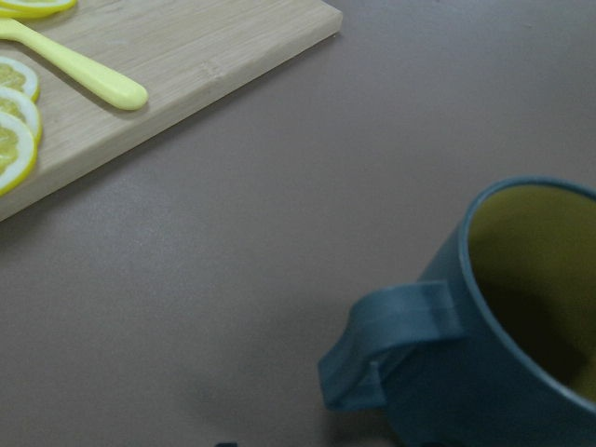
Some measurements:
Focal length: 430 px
How long would a straight line from pixel [79, 300] to pixel [320, 255] be, in cm?
=> ~12 centimetres
How far away does pixel [26, 380] sit from the point where this was shot, in cm?
=> ~17 centimetres
Estimate the distance from the camera to pixel [575, 387]. (in cm)
=> ~18 centimetres
In this photo, does pixel [79, 300] lie less than 40 centimetres from the point the shot was taken from?
=> yep
Depth of pixel [515, 421] from the viewer, in cm?
=> ~13 centimetres
Given 18 centimetres, is pixel [320, 255] nearer the camera than that?
=> nope
Length of the straight line joining pixel [26, 380] and pixel [575, 387], in cm?
=> ~22 centimetres
Based on this photo, what's the distance between pixel [196, 142] and pixel [515, 421], in cm?
=> ~22 centimetres
